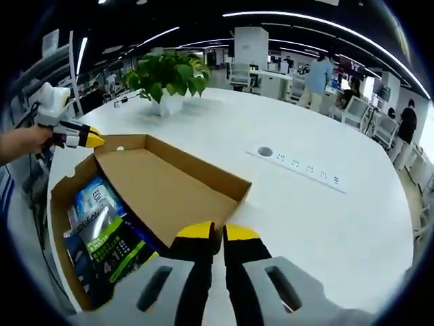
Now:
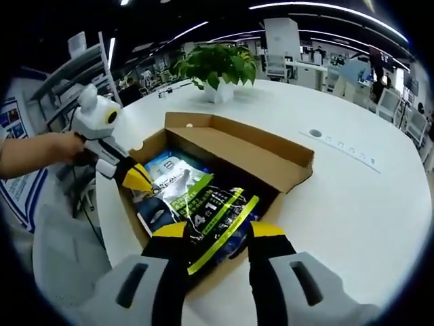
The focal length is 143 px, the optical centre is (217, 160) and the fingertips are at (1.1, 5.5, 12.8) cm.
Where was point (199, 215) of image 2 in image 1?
[107, 262]
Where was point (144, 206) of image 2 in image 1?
[71, 243]
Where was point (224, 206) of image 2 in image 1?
[127, 257]
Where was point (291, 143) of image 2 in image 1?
[224, 173]
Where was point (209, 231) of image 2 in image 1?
[113, 281]
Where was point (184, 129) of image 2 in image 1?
[111, 154]
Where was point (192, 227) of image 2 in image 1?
[100, 273]
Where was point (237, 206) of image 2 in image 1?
[137, 260]
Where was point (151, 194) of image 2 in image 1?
[76, 230]
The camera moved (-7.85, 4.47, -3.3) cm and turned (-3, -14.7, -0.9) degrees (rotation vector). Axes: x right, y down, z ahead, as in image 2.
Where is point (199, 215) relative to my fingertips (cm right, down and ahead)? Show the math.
Same point in image 1: (107, 262)
Lens distortion: too large to triangulate
Estimated depth ~ 16.3 cm
Right of the camera ~ -2.2 cm
Down from the camera ~ 6.6 cm
Offset = (right, down, depth) - fingertips = (-2.2, 6.6, 16.3) - (1.1, 5.5, 12.8) = (-3.3, 1.1, 3.5) cm
Between the fingers? no
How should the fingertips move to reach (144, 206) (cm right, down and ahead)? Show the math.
Same point in image 1: (71, 243)
Lens distortion: too large to triangulate
Estimated depth ~ 18.5 cm
Right of the camera ~ -10.8 cm
Down from the camera ~ 6.8 cm
Offset = (right, down, depth) - fingertips = (-10.8, 6.8, 18.5) - (1.1, 5.5, 12.8) = (-11.9, 1.3, 5.7) cm
Between the fingers? no
